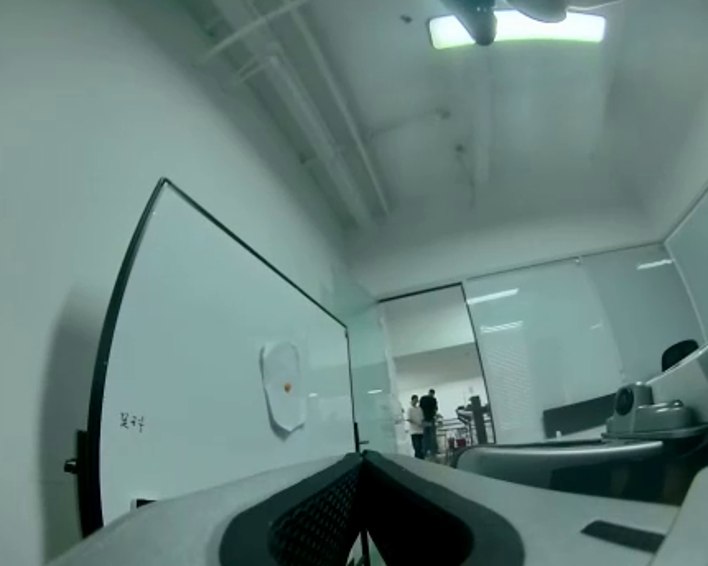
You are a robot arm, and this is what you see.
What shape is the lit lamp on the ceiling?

A long rectangle

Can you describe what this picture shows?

A tilted, wide-angle view of a white room with a whiteboard on the left, glass panels on the right, and people standing beyond a doorway in the background.

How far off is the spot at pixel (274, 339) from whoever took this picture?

It's about 0.79 m away.

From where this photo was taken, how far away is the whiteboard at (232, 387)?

0.55 m.

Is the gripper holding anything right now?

Nothing that can be seen

